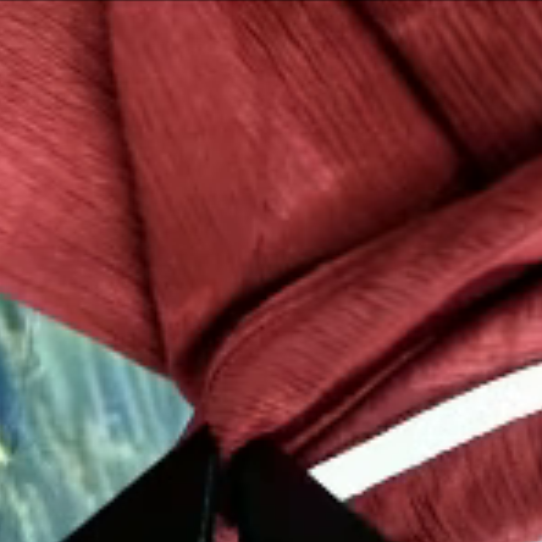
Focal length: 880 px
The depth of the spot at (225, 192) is 0.191 m.
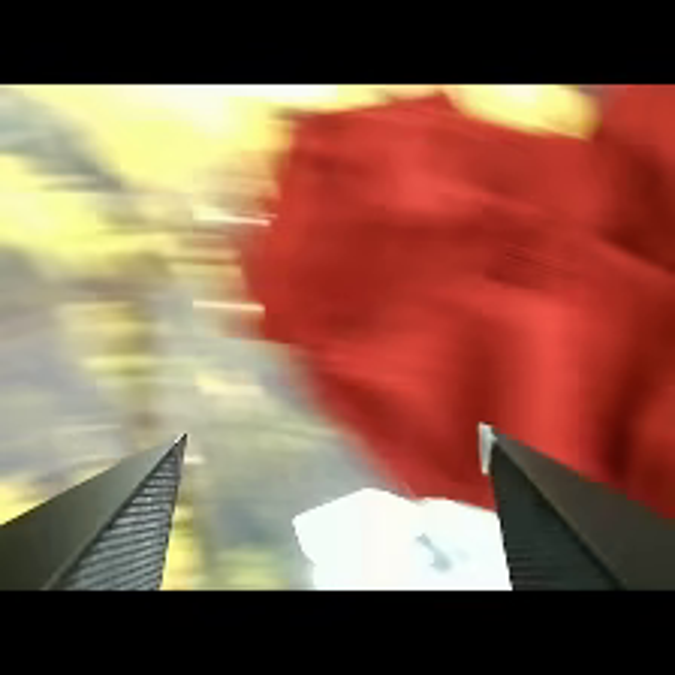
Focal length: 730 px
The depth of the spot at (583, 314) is 0.386 m.
